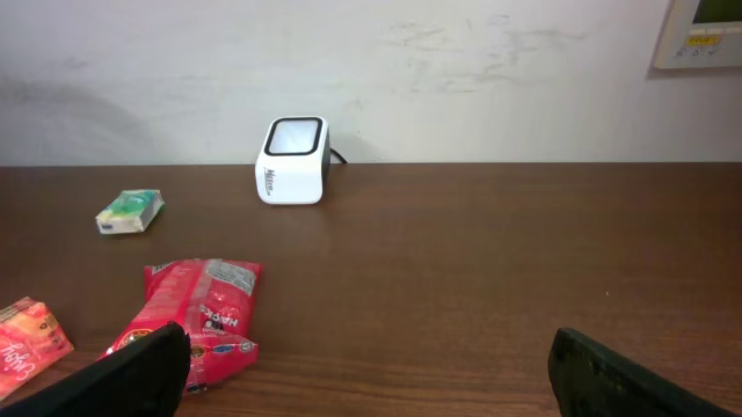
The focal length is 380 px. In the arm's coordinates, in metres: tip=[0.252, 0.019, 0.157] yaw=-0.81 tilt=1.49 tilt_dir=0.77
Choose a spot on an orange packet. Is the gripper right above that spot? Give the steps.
Orange packet: pixel (35, 343)
Going straight down, the gripper lands: below the image
Offset right in the image: about -0.261 m
Offset up in the image: about 0.129 m
Image right, in the arm's axes = (cos(yaw), sin(yaw)) = (cos(-0.81), sin(-0.81)) = (0.689, -0.724)
Image up, in the arm's axes = (-sin(yaw), cos(yaw)) = (0.724, 0.689)
Move = offset right * image right + offset up * image up = -0.261 * (0.689, -0.724) + 0.129 * (0.724, 0.689) = (-0.086, 0.278) m
New position = tip + move = (0.252, 0.019) + (-0.086, 0.278) = (0.166, 0.297) m
Length of the move = sqrt((-0.086)^2 + 0.278^2) = 0.291 m
Lined up (within 0.02 m)? 0.291 >= 0.02, so no
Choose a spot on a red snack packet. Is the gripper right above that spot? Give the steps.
Red snack packet: pixel (197, 289)
Going straight down, the gripper lands: below the image
Offset right in the image: about -0.148 m
Offset up in the image: about 0.168 m
Image right, in the arm's axes = (cos(yaw), sin(yaw)) = (cos(-0.81), sin(-0.81)) = (0.689, -0.724)
Image up, in the arm's axes = (-sin(yaw), cos(yaw)) = (0.724, 0.689)
Move = offset right * image right + offset up * image up = -0.148 * (0.689, -0.724) + 0.168 * (0.724, 0.689) = (0.020, 0.223) m
New position = tip + move = (0.252, 0.019) + (0.020, 0.223) = (0.272, 0.242) m
Length of the move = sqrt(0.020^2 + 0.223^2) = 0.224 m
Lined up (within 0.02 m)? 0.224 >= 0.02, so no
